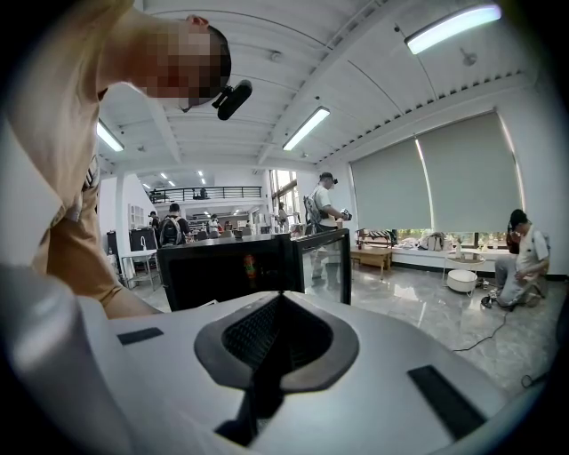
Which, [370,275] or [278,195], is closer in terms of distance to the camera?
[370,275]

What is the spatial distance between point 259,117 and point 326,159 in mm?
2469

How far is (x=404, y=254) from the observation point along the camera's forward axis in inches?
87.54

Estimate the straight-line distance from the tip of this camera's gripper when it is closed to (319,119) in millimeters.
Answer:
2369

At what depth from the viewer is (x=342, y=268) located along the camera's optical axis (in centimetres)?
60.1

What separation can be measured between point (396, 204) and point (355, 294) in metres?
2.322

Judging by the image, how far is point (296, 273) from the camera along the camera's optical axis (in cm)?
32.7

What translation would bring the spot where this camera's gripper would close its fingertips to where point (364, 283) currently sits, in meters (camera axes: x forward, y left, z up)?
(1.882, -1.410, -0.842)

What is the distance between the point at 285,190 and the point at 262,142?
2.301 m

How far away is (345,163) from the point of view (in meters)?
3.293

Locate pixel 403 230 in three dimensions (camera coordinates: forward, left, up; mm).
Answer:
(2502, -2801, -6)

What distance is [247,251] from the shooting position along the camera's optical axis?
34.1 centimetres

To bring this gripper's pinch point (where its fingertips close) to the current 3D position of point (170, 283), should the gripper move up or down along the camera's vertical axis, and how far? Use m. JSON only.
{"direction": "down", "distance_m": 0.104}

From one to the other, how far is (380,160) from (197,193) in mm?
4977

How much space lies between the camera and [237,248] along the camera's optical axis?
1.106 ft

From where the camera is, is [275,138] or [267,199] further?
[267,199]

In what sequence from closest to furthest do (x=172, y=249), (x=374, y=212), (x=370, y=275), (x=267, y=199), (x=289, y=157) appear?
(x=172, y=249)
(x=370, y=275)
(x=374, y=212)
(x=289, y=157)
(x=267, y=199)

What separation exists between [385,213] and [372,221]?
393mm

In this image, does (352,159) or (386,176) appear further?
(352,159)

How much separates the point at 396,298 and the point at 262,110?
346.9 cm

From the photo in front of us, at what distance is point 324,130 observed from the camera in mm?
2404

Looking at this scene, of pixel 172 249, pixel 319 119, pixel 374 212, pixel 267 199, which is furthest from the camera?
pixel 267 199

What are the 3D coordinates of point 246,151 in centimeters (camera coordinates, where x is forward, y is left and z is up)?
(299.0, 87.4, 194.8)

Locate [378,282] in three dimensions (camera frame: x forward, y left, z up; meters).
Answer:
(1.921, -1.632, -0.881)

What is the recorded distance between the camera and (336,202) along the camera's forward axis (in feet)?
12.487

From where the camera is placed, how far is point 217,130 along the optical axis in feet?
6.716

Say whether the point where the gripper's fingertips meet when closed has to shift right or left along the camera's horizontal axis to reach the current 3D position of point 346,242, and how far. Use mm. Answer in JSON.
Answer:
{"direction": "right", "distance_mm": 309}
